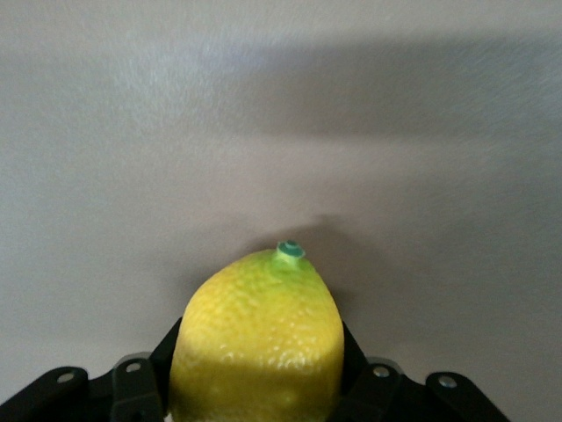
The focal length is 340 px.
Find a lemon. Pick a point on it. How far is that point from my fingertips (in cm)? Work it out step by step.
Where the fingertips would meet: pixel (262, 343), depth ≈ 16.4 cm
Lemon: pixel (258, 353), depth ≈ 10.3 cm
Forward = object depth − fingertip depth = 10.3 − 16.4 = -6.1 cm
Right of the fingertips ≈ 0.3 cm
Down from the fingertips ≈ -2.0 cm
Total distance = √(forward² + right² + down²) = √((-6.1)² + 0.3² + (-2.0)²) = 6.4 cm
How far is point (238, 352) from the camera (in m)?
0.103
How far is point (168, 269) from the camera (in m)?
0.161
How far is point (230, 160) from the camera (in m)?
0.140
